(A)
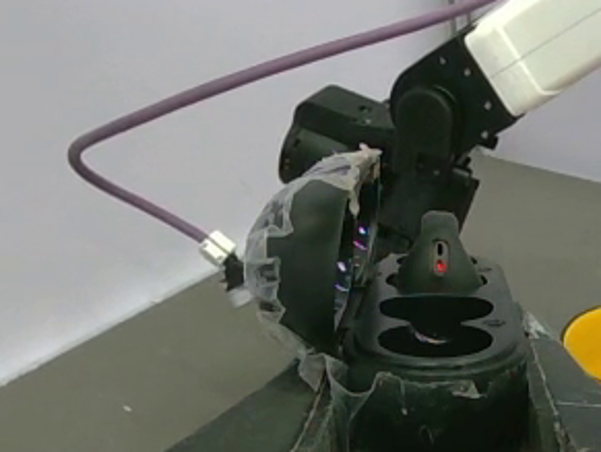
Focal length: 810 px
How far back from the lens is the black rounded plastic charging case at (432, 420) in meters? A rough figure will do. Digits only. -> 0.10
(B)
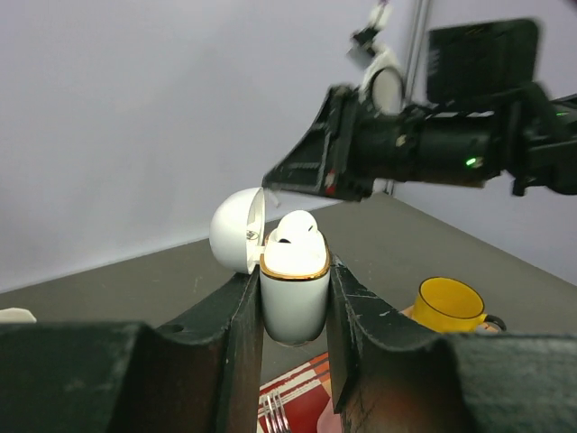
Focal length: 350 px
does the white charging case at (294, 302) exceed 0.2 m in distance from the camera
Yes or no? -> no
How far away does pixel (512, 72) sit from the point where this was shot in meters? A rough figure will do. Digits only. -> 0.24
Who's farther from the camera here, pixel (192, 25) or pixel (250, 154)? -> pixel (250, 154)
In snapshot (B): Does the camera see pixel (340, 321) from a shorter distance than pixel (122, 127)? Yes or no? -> yes
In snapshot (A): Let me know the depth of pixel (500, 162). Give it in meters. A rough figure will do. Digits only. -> 0.97
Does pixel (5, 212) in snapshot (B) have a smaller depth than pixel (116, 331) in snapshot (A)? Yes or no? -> yes
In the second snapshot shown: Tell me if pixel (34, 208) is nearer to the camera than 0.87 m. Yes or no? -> yes
